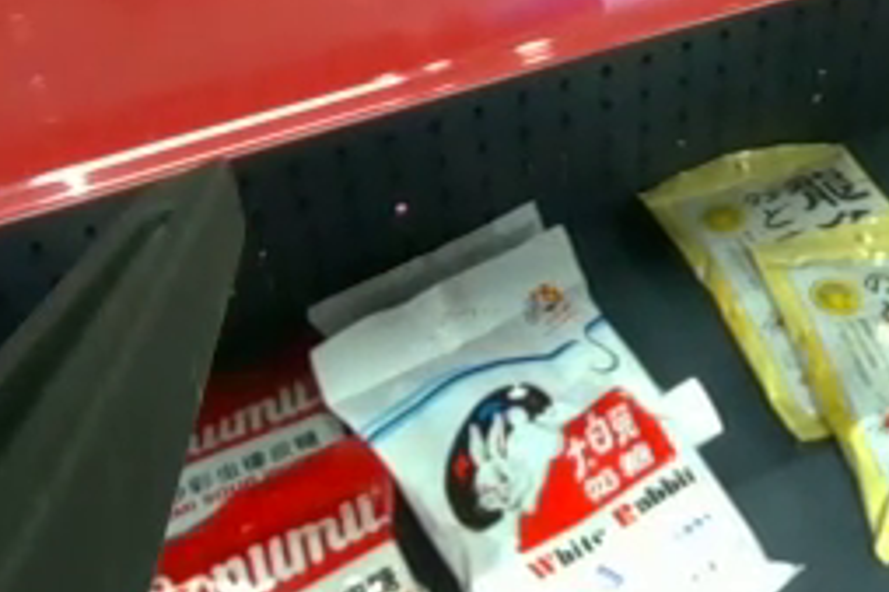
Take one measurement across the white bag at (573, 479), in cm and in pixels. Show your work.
Physical size ≈ 14.3 cm
Endpoints: (446, 555), (702, 404)
Size in pixels = √((702 - 446)² + (555 - 404)²) = 297 px
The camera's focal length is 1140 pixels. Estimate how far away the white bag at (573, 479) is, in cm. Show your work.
Depth = focal length · physical size / size in pixels = 1140 · 14.3 / 297 = 54.9 cm
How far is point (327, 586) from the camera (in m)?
0.481
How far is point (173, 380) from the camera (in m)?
0.109
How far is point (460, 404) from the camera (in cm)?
53.6
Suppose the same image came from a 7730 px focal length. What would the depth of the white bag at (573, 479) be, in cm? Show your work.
Depth = focal length · physical size / size in pixels = 7730 · 14.3 / 297 = 372.2 cm
